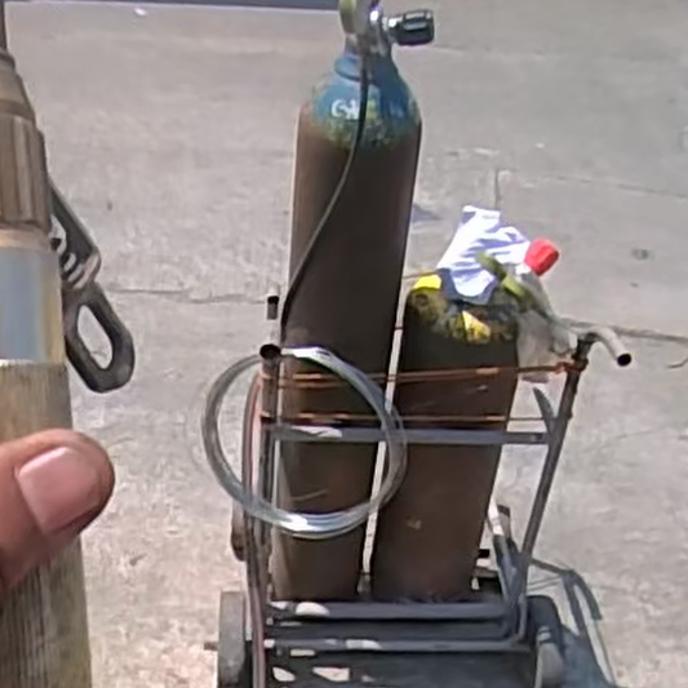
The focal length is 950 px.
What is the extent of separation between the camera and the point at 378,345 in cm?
175.1

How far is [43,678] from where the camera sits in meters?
0.190

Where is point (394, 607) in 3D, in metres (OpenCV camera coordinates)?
(0.108, 0.562, 2.035)

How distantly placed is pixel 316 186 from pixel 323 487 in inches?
24.14

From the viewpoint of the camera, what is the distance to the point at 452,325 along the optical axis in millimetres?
1708

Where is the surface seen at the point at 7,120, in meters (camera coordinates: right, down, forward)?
(-0.072, -0.048, 0.206)

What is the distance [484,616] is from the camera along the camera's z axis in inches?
79.35

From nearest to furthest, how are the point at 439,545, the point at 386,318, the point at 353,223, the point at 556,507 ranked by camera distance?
1. the point at 353,223
2. the point at 386,318
3. the point at 439,545
4. the point at 556,507

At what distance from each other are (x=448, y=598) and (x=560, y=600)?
1.177 ft

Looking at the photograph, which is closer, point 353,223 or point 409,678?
point 353,223

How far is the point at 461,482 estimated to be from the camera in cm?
193.9

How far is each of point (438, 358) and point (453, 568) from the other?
50.6 cm

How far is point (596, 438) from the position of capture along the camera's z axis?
2.712 metres

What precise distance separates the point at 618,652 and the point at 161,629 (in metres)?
1.025

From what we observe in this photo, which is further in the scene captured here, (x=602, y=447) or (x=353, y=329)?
(x=602, y=447)

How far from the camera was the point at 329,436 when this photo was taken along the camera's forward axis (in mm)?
1777

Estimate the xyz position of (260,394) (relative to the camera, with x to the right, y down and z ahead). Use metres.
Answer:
(-0.158, 0.095, 1.802)

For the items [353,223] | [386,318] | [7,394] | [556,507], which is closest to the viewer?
[7,394]

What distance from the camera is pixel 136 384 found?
9.021 ft

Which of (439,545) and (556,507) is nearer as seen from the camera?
(439,545)

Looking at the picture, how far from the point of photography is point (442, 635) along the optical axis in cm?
203.1

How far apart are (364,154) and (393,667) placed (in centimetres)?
115.3

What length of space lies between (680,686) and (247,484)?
1.065 meters
